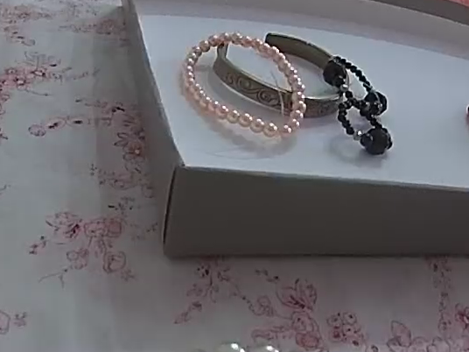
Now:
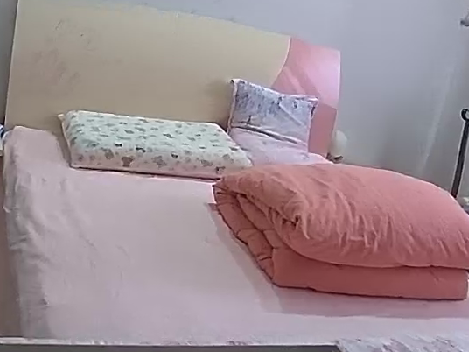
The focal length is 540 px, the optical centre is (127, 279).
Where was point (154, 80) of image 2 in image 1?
out of view
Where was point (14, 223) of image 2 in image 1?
out of view
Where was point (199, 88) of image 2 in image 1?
out of view
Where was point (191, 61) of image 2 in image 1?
out of view
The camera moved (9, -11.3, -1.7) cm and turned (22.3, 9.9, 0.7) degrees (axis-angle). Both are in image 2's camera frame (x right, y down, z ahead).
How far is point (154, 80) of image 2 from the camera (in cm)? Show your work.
In image 1: out of view, so can't triangulate
Estimated depth: about 209.3 cm
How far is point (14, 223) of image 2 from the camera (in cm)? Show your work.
In image 1: out of view, so can't triangulate
Estimated depth: about 141.1 cm
